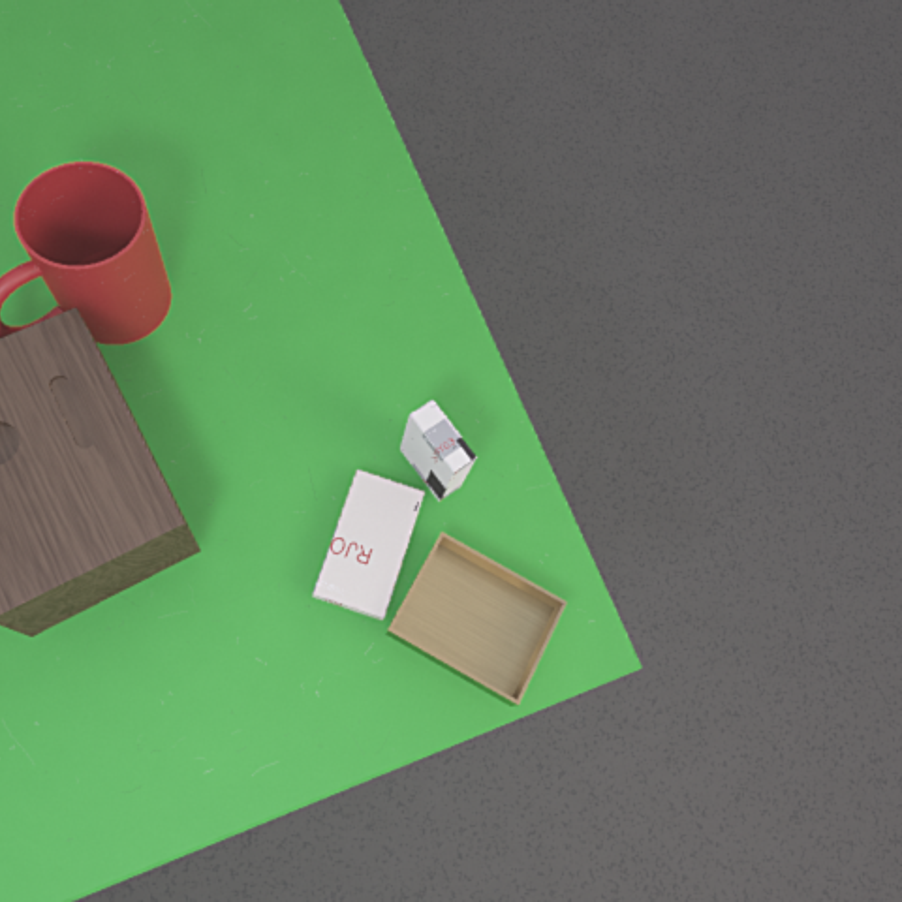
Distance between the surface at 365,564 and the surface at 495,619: 8.4 centimeters
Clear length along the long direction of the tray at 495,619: 7.9 centimeters
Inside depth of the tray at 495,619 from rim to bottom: 1.8 centimeters
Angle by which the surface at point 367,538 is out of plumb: 90°
